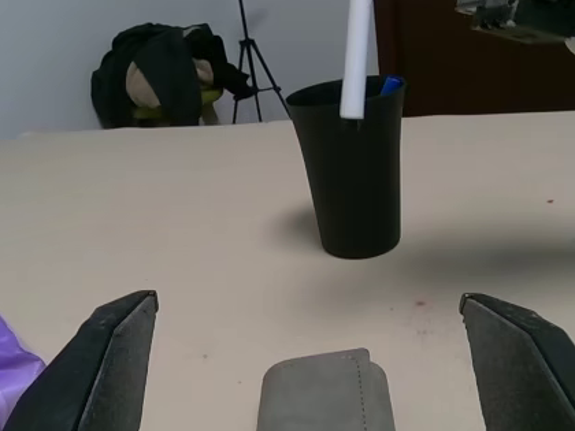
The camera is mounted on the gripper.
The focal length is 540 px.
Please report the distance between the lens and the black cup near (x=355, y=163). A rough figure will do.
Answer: The distance from the camera to the black cup near (x=355, y=163) is 14 in.
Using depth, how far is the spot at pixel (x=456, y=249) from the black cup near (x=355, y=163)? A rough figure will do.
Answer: Taking depth into account, the spot at pixel (x=456, y=249) and the black cup near (x=355, y=163) are 4 in apart.
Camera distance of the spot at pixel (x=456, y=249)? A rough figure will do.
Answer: From the lens, the spot at pixel (x=456, y=249) is about 15 in away.
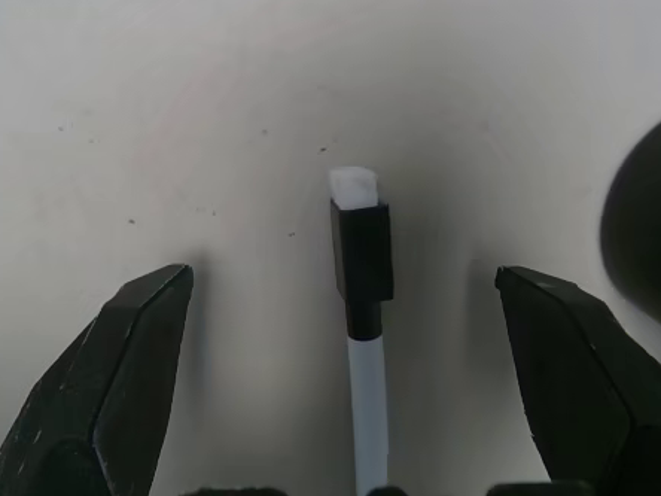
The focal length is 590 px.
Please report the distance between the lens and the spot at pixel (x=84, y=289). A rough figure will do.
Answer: The distance from the camera to the spot at pixel (x=84, y=289) is 5 in.
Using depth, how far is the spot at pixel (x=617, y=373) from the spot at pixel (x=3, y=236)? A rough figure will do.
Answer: Taking depth into account, the spot at pixel (x=617, y=373) and the spot at pixel (x=3, y=236) are 5 in apart.
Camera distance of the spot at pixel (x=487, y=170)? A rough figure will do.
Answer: From the lens, the spot at pixel (x=487, y=170) is about 6 in away.
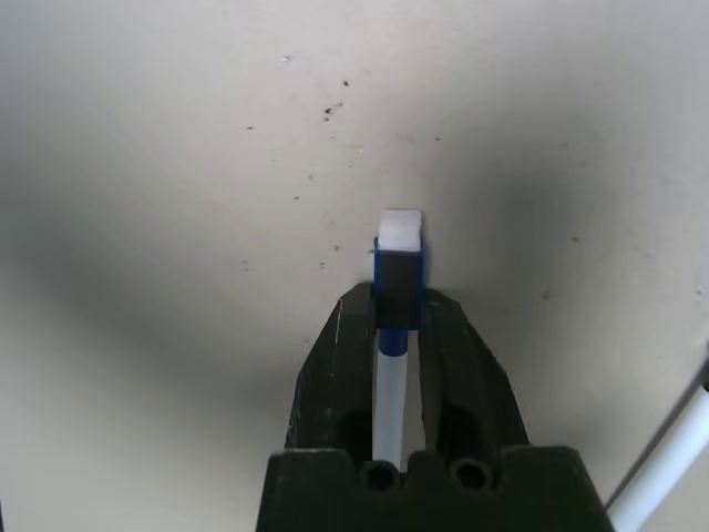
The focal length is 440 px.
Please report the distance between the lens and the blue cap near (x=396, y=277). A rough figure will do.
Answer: The distance from the camera to the blue cap near (x=396, y=277) is 4 in.
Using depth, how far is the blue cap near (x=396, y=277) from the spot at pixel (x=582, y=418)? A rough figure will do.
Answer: Taking depth into account, the blue cap near (x=396, y=277) and the spot at pixel (x=582, y=418) are 3 in apart.
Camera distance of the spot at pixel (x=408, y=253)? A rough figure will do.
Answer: From the lens, the spot at pixel (x=408, y=253) is about 4 in away.
